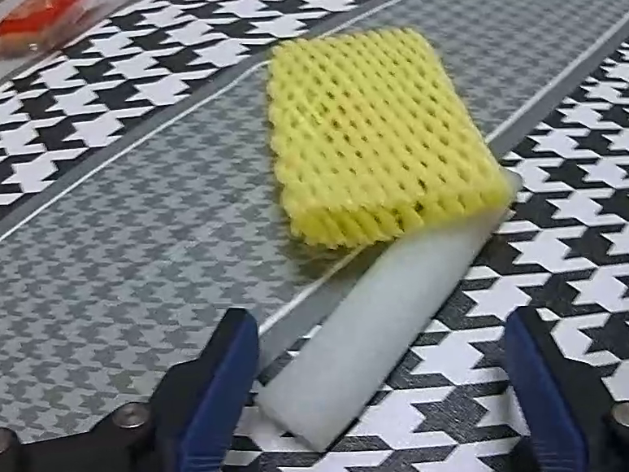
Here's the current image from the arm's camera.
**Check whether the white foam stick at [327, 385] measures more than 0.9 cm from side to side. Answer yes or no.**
Yes.

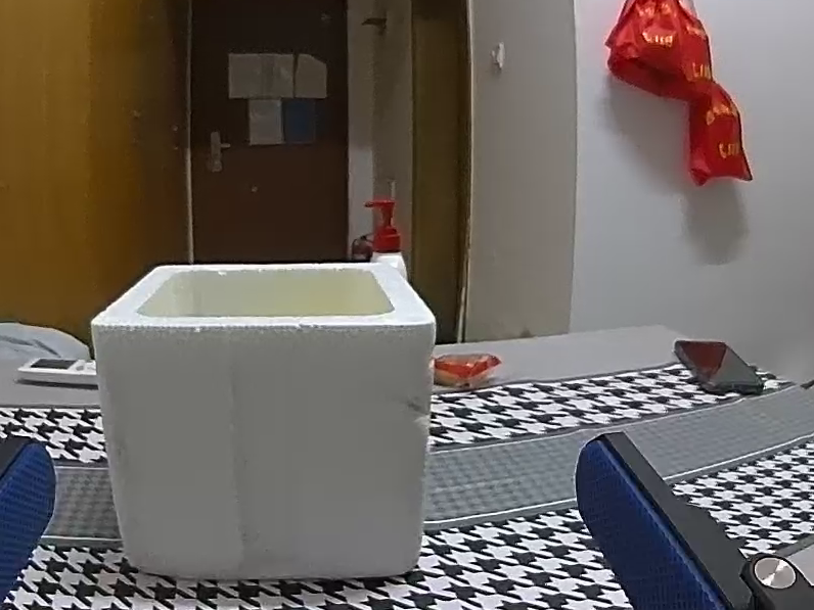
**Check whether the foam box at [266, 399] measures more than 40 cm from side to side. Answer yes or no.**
No.

